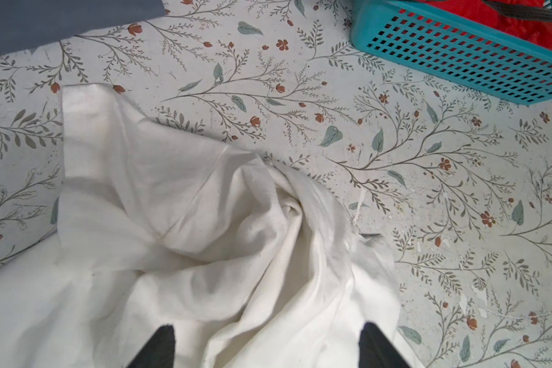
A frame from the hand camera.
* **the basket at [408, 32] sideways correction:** right: 7 in
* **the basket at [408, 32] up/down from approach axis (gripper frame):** up: 2 in
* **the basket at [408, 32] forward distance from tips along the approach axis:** 12 in
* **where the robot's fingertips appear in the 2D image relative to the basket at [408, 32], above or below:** below
